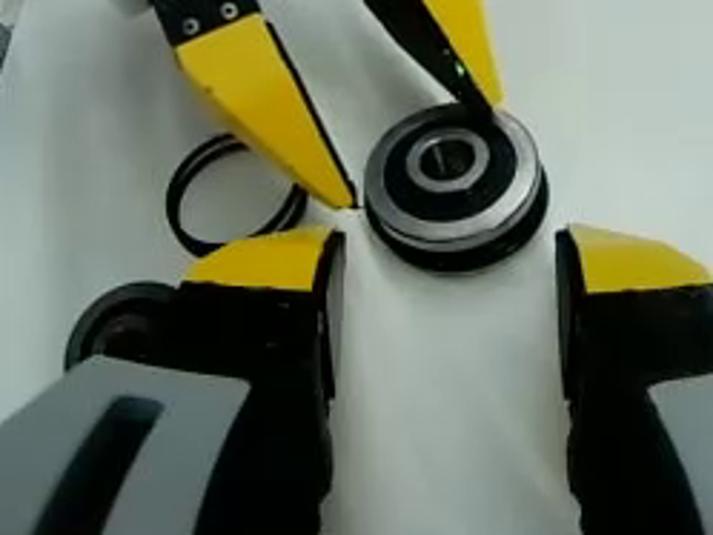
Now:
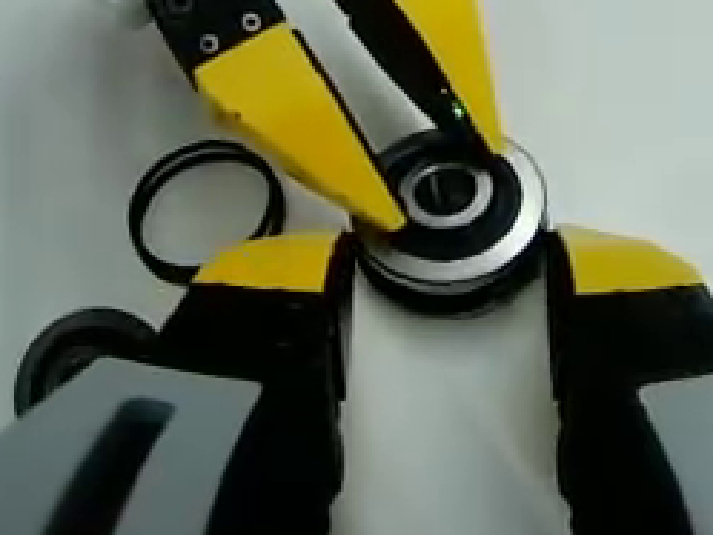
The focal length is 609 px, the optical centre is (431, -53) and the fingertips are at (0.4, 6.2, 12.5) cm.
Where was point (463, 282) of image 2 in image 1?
[464, 238]
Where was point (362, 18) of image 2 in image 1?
out of view
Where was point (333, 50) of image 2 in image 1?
[351, 25]
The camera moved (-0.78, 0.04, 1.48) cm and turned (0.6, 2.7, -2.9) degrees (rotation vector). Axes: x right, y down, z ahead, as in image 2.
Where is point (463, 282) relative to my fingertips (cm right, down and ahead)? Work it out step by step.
Same point in image 1: (464, 238)
Lens distortion: noticeable, but triangulation still works here
Without the rotation = (464, 238) rotated by (-0.6, -2.7, 2.9) degrees = (420, 246)
Shift in x = 420 - 463 = -43 px
Pixels from centre = 420 - 431 = -11 px
Depth = (focal length * move right - pixels from centre * move ahead) / shift = (609 * (-0.78) - (-11) * 1.48) / (-43) = (-475.02 - (-16.28)) / (-43) = -458.74 / (-43) = 10.7 cm
Right of the camera ~ 0.6 cm
Down from the camera ~ 6.6 cm
Offset = (right, down, depth) - fingertips = (0.6, 6.6, 10.7) - (0.4, 6.2, 12.5) = (0.2, 0.4, -1.8) cm
Between the fingers? yes
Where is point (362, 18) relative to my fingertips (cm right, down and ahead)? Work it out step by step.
Same point in image 1: out of view, so can't triangulate
Depth ~ 14.0 cm
Right of the camera = (x - centre x) * depth / focal length = (362 - 431) * 14.0 / 609 = -1.6 cm
Down from the camera = (y - centre y) * depth / focal length = (18 - (-53)) * 14.0 / 609 = 1.6 cm
Offset = (right, down, depth) - fingertips = (-1.6, 1.6, 14.0) - (0.4, 6.2, 12.5) = (-2.0, -4.6, 1.5) cm
Between the fingers? no
